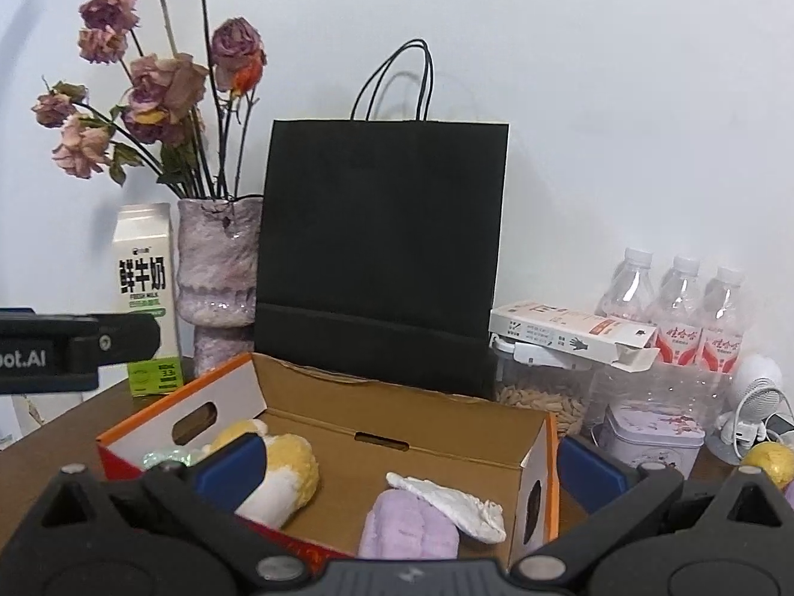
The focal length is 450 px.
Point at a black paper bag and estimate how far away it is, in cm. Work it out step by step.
Pixel: (379, 236)
Opposite edges: (372, 379), (387, 121)
Apparent size = sqrt((387 - 372)^2 + (379 - 121)^2) = 258 px
Actual size ≈ 25.8 cm
Distance = focal length * actual size / apparent size = 450 * 25.8 / 258 = 45.0 cm
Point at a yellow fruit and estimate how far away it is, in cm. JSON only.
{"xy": [772, 461], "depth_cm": 32.6}
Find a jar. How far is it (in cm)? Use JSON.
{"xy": [540, 385], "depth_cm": 43.3}
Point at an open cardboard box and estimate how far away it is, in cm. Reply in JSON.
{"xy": [412, 416], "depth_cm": 43.9}
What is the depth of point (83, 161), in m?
0.355
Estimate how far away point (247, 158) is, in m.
0.544
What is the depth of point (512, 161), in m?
0.478
